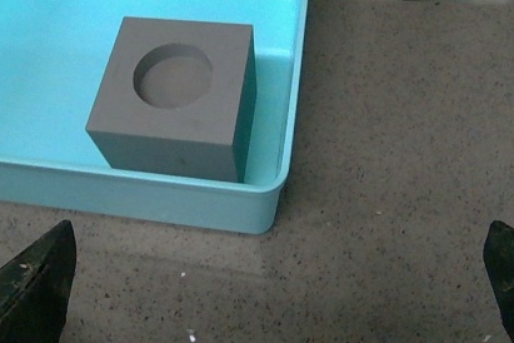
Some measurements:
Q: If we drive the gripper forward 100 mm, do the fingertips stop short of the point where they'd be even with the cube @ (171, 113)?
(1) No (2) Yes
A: 2
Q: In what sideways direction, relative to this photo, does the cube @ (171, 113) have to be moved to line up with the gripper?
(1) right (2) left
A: 1
